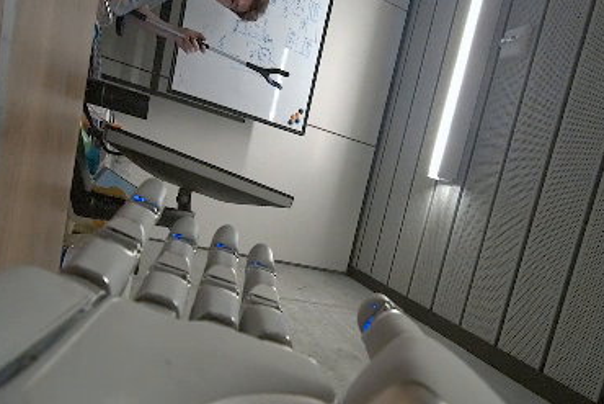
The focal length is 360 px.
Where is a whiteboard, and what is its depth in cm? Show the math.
Position in the image: (279, 41)
Edge pixels: (186, 5), (324, 33)
Size in pixels = sqrt((324 - 186)**2 + (33 - 5)**2) = 141 px
Actual size ~ 76.6 cm
Distance from the camera = focal length * actual size / size in pixels = 360 * 76.6 / 141 = 195.6 cm
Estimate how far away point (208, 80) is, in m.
1.948
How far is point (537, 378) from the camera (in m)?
1.392
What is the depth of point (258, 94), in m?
2.049
